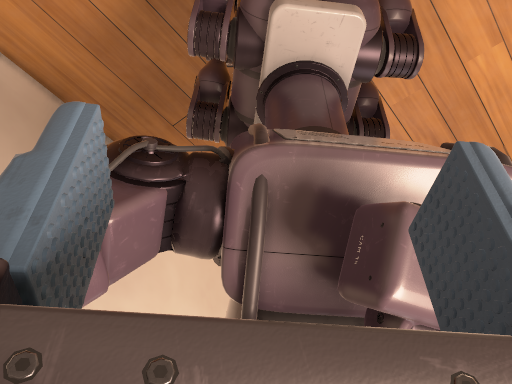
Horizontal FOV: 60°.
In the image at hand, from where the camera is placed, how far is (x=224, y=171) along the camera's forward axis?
0.456 meters

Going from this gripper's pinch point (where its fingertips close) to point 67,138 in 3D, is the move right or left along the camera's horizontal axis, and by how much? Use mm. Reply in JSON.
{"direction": "left", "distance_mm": 48}

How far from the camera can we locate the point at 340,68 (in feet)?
2.985

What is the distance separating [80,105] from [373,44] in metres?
0.909

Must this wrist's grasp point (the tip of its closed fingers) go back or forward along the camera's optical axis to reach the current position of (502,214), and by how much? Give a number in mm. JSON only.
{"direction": "back", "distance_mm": 29}

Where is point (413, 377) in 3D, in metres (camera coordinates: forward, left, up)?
(0.064, -0.023, -0.027)

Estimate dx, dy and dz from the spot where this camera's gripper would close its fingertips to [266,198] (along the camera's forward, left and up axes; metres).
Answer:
(0.282, -0.004, -0.011)

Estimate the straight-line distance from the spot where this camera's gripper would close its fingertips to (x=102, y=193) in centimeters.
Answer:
4.8

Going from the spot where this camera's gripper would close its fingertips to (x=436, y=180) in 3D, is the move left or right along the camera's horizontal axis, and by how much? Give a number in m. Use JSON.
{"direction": "right", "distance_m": 0.048}

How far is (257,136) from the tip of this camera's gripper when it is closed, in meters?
0.308

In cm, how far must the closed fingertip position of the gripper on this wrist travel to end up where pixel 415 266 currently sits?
20.9

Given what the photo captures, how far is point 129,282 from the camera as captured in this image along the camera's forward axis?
4.959 ft

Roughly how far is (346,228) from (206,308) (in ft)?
4.719

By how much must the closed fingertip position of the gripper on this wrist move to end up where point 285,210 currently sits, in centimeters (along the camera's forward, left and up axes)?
(29.1, -2.3, -2.3)

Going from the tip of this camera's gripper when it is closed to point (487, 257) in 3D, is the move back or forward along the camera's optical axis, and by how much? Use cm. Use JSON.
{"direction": "back", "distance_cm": 2.7}

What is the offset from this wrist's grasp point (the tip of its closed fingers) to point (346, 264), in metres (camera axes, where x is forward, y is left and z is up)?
(0.219, -0.066, -0.062)

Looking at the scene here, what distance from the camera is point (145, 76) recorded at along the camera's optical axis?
5.200ft

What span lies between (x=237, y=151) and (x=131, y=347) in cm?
39.6

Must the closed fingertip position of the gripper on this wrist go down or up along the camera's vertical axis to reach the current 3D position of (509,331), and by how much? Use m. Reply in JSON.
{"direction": "down", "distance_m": 0.035}

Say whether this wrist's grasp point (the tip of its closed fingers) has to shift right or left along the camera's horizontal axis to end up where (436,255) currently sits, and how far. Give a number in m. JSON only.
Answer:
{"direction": "right", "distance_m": 0.046}
